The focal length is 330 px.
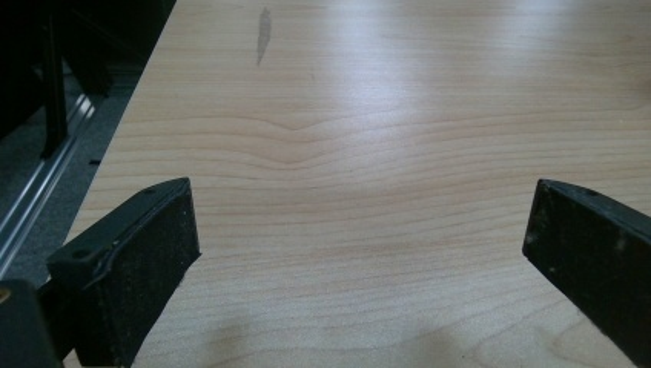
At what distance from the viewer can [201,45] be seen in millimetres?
257

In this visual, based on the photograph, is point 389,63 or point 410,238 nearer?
point 410,238

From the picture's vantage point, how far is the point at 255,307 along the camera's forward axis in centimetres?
13.2

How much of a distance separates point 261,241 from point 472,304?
0.093 m

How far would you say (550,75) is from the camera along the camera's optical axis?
0.247 meters

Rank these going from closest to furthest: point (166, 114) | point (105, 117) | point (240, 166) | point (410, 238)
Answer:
1. point (410, 238)
2. point (240, 166)
3. point (166, 114)
4. point (105, 117)

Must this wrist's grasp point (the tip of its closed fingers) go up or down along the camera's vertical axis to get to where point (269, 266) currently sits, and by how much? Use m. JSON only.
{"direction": "down", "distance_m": 0.033}

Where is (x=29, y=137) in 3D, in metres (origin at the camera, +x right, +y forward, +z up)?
(-1.066, 1.191, 0.170)

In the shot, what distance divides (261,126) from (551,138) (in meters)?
0.176

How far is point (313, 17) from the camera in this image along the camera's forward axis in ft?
0.966

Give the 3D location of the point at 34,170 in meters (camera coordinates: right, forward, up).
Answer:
(-0.976, 1.108, 0.045)

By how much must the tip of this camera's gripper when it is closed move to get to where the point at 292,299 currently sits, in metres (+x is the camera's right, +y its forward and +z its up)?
(-0.023, 0.023, -0.045)

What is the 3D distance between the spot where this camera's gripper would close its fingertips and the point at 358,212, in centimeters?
5.3

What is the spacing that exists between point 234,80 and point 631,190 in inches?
9.61

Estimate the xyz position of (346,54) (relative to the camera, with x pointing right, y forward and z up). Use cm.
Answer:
(1.6, 25.7, 10.1)

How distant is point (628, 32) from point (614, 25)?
1.6 centimetres

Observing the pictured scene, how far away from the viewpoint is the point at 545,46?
0.277 m

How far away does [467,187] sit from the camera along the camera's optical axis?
174mm

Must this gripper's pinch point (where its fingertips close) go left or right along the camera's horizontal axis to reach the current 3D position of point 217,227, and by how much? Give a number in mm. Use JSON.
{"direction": "left", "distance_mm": 60}

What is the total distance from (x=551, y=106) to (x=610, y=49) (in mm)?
118

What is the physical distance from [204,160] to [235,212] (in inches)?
1.61

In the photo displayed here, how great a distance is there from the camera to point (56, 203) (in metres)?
1.075

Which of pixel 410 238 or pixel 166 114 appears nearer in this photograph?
pixel 410 238

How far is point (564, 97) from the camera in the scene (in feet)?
0.755

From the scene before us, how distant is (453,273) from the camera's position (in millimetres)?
143

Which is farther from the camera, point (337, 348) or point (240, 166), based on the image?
point (240, 166)

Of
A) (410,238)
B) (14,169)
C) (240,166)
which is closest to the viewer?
(410,238)
